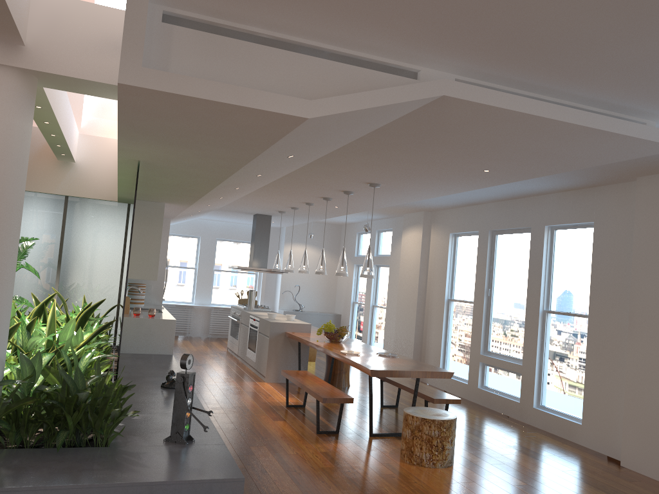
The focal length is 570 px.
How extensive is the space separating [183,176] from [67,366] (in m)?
1.82

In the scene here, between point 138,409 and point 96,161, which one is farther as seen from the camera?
point 96,161

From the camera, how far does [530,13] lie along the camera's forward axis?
96.2 inches

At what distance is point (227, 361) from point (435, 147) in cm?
623

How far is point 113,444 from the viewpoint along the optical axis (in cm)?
350

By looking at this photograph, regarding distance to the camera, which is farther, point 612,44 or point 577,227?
point 577,227

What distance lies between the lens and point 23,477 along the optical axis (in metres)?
2.87

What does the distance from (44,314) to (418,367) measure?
11.9 feet

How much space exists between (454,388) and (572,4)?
6.60m

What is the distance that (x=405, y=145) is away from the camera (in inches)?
166

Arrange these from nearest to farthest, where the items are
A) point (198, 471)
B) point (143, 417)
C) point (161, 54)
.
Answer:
point (161, 54) → point (198, 471) → point (143, 417)

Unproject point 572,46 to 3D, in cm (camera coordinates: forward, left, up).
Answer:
(274, -116, 96)

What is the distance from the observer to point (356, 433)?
5.63 meters

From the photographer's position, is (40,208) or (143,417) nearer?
(143,417)

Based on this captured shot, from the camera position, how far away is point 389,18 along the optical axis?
103 inches

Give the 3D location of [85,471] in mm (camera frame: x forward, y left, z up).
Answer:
(3033, 1298, -1192)

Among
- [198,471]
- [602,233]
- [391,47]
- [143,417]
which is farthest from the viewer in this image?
[602,233]

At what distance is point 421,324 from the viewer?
9158 millimetres

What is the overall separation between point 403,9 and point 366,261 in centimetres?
362

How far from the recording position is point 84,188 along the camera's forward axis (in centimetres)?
741

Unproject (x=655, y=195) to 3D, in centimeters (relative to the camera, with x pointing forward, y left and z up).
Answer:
(523, -299, 47)

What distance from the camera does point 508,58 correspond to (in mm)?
2934

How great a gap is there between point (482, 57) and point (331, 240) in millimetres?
9939
